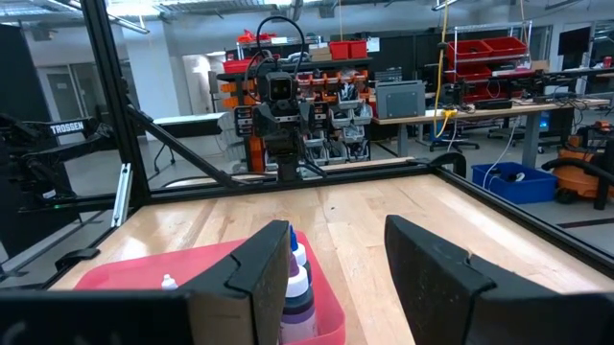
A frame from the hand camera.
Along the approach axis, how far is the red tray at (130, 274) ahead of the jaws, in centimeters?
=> 19.8
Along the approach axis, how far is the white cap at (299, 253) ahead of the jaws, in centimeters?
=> 13.4
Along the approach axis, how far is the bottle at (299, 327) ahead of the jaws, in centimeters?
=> 9.7
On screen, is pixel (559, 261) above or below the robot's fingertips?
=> below
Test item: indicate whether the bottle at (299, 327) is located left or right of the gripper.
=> left
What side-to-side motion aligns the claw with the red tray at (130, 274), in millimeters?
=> 219 to the left
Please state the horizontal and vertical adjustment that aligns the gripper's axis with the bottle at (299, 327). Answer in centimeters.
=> 1.8 to the left; 15.3 down
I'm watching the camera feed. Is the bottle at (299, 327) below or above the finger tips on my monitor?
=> below
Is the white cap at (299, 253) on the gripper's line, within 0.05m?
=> no
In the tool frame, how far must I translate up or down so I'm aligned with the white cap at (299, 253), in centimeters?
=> 10.6 down
